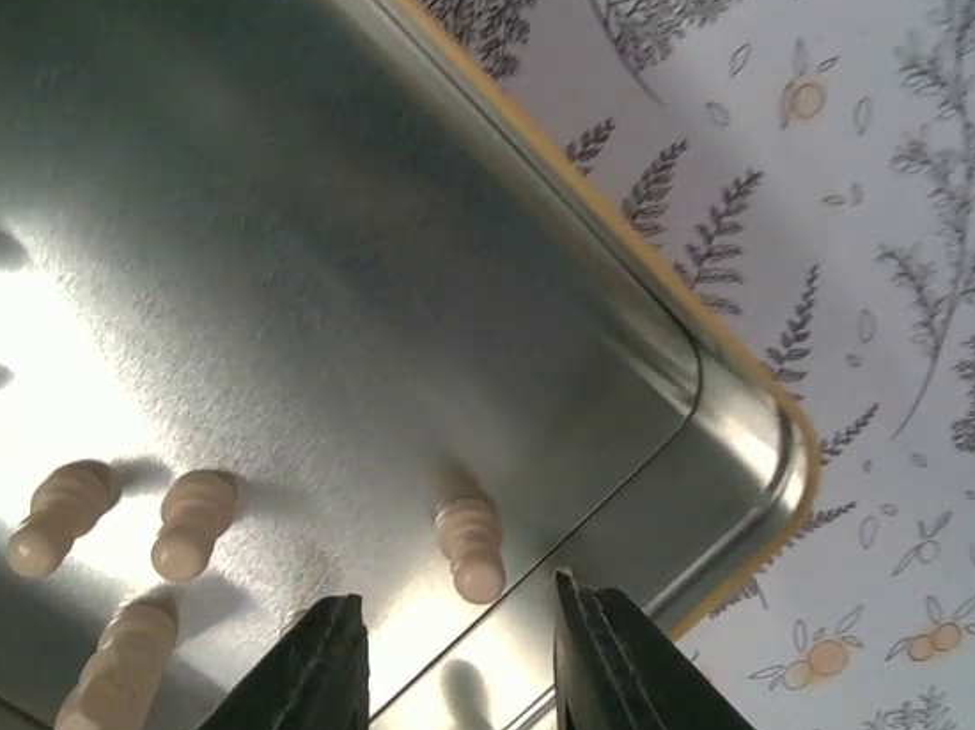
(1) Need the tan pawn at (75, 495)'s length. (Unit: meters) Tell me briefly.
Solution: About 0.031 meters.
